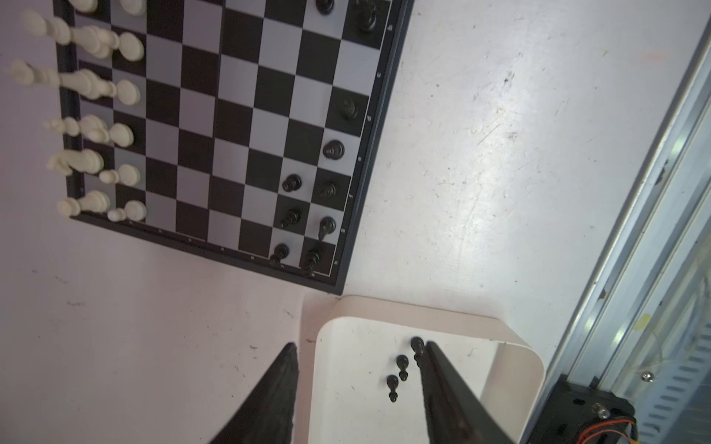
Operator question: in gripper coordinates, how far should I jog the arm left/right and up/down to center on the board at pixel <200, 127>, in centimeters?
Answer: left by 11.8 cm and up by 6.2 cm
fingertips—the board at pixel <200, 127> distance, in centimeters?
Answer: 19.4 cm
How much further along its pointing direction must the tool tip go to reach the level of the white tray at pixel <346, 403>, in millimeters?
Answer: 97 mm
